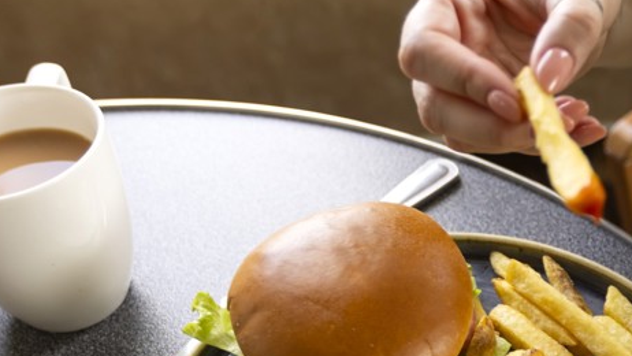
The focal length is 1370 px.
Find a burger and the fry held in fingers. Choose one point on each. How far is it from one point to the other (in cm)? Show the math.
Burger: at (350, 310), depth ≈ 62.8 cm
Fry held in fingers: at (560, 149), depth ≈ 56.9 cm
Offset across the image ≈ 11.1 cm
Depth offset = 62.8 − 56.9 = 5.9 cm
Distance = √(offset across the image² + depth offset²) = √(11.1² + 5.9²) = 12.6 cm
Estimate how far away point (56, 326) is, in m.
0.72
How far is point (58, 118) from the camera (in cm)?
69.6
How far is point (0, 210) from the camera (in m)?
0.64
